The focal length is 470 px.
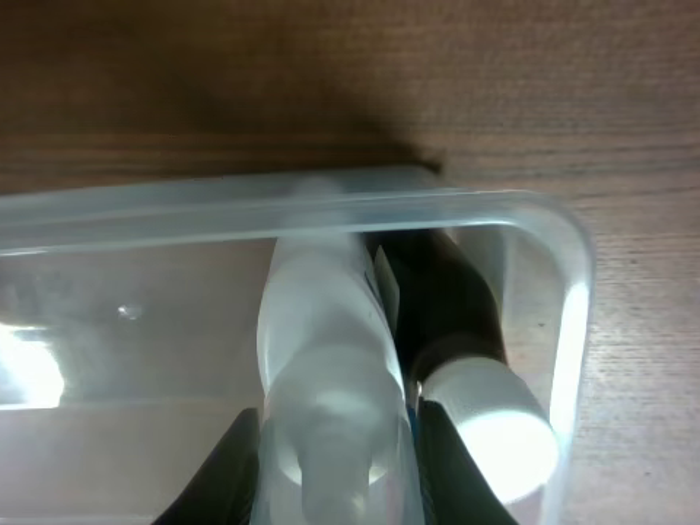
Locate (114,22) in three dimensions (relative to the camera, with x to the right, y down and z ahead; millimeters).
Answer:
(-91, -93, 175)

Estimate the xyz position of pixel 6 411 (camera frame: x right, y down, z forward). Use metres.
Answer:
(-0.187, 0.081, 0.241)

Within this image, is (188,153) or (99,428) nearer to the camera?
(188,153)

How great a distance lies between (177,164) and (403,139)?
96mm

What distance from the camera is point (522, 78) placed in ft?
0.625

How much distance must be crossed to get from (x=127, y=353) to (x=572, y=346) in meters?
0.219

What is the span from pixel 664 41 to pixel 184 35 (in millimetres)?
184

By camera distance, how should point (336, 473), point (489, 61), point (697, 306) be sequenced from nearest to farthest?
point (336, 473), point (489, 61), point (697, 306)

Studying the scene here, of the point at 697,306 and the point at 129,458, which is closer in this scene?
the point at 697,306

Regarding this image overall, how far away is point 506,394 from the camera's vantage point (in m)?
0.118

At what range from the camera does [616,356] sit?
9.48 inches

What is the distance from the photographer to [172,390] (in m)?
0.239

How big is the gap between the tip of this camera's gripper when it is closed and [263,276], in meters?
0.130

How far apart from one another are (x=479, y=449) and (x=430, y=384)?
0.063 ft

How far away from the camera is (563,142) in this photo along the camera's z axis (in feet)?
0.658

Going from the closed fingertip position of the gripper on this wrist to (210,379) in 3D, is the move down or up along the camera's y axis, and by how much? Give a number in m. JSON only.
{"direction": "down", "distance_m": 0.026}

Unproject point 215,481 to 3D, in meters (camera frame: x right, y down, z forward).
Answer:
(-0.021, 0.034, 0.072)

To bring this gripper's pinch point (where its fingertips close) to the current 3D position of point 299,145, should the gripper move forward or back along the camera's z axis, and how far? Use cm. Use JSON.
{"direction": "forward", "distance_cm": 10.1}

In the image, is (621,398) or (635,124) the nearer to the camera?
(635,124)

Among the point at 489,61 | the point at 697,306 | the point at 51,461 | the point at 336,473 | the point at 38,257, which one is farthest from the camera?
the point at 51,461

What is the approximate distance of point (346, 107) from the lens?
7.53 inches

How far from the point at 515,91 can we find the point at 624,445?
19.7 centimetres

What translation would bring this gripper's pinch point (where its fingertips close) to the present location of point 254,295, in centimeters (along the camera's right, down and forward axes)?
(-3.7, -1.9, 12.6)

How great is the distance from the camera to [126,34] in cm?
17.7

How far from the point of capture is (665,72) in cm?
19.3

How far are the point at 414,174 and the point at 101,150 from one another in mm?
133

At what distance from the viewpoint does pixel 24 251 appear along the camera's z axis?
0.681 ft
